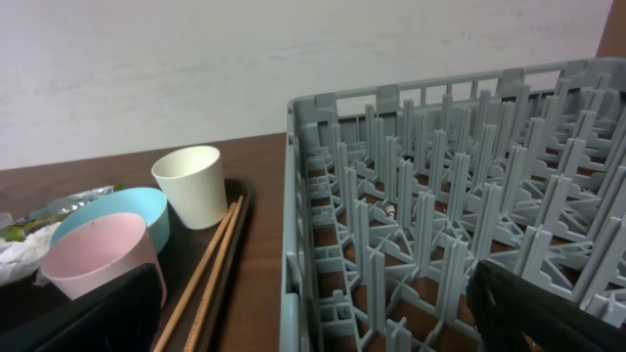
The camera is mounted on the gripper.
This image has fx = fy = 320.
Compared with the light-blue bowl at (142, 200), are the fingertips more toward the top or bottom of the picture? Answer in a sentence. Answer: The fingertips are closer to the bottom edge than the light-blue bowl at (142, 200).
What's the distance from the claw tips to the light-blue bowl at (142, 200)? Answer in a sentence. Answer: The distance from the fingertips to the light-blue bowl at (142, 200) is 0.357 m.
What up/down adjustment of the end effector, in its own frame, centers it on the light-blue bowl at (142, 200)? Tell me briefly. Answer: Shift 0.119 m down.
